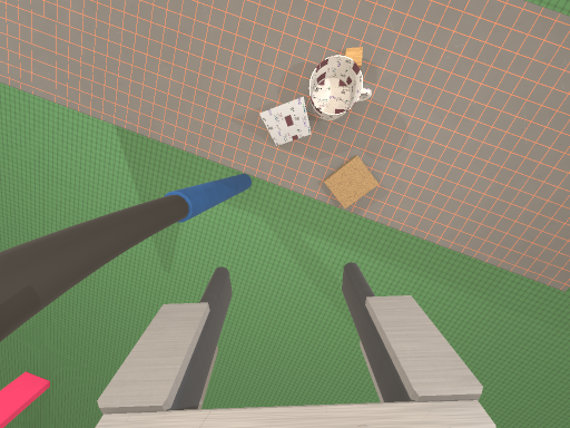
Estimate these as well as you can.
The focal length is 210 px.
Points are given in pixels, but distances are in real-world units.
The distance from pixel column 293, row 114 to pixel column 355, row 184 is 21.6 cm.
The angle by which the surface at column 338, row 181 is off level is 1°.
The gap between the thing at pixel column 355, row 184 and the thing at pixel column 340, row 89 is 9.5 cm.
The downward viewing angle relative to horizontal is 73°.
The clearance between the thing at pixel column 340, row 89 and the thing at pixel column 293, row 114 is 1.3 cm.
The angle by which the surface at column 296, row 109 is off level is 60°.
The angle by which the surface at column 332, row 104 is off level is 0°.
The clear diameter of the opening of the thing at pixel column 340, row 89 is 9.6 cm.
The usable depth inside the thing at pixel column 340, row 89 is 9.4 cm.
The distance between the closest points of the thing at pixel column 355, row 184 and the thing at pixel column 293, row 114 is 10.8 cm.
